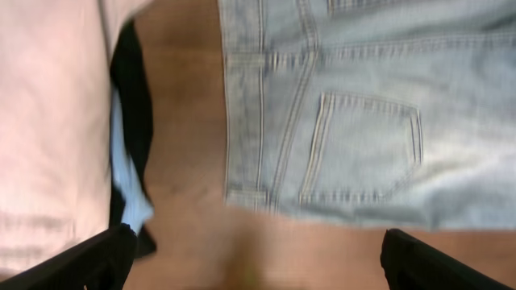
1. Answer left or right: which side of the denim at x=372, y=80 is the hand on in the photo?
left
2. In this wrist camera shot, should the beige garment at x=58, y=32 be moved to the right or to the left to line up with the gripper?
right
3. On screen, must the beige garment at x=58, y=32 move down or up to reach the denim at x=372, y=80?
down
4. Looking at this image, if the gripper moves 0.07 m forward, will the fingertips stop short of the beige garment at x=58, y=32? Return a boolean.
true
